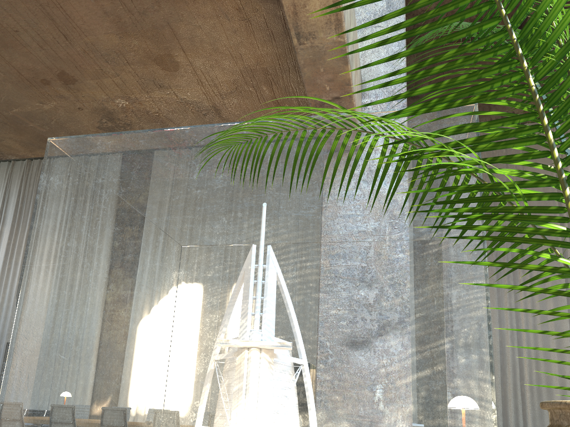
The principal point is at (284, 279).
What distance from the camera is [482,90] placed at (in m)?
0.37

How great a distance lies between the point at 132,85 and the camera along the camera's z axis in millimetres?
4403

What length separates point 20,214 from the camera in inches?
614

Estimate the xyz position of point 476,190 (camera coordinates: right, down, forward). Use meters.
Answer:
(0.15, -0.07, 0.39)

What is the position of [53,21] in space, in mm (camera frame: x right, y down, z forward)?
(-1760, -1957, 3713)

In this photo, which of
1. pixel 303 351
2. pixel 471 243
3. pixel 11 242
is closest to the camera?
pixel 11 242

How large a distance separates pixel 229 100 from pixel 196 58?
586mm

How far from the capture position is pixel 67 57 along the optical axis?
161 inches

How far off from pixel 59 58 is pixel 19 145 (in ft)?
6.16

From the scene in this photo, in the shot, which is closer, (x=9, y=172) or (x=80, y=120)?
(x=80, y=120)

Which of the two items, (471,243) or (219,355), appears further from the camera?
(471,243)

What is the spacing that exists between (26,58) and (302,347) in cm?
3364

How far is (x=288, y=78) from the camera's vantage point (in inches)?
166

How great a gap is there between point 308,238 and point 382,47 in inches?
2335

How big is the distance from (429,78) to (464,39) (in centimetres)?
147

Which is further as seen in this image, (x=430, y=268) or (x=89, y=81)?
(x=430, y=268)

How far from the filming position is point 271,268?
36852 millimetres

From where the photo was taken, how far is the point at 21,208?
1564 centimetres

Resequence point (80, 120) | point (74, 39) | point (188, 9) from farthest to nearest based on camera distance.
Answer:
point (80, 120) → point (74, 39) → point (188, 9)

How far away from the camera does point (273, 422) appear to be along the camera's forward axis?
35.6m

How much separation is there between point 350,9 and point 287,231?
6174 centimetres

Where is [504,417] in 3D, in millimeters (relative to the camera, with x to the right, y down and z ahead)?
(4952, 3130, 11060)

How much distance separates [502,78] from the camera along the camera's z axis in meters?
0.36
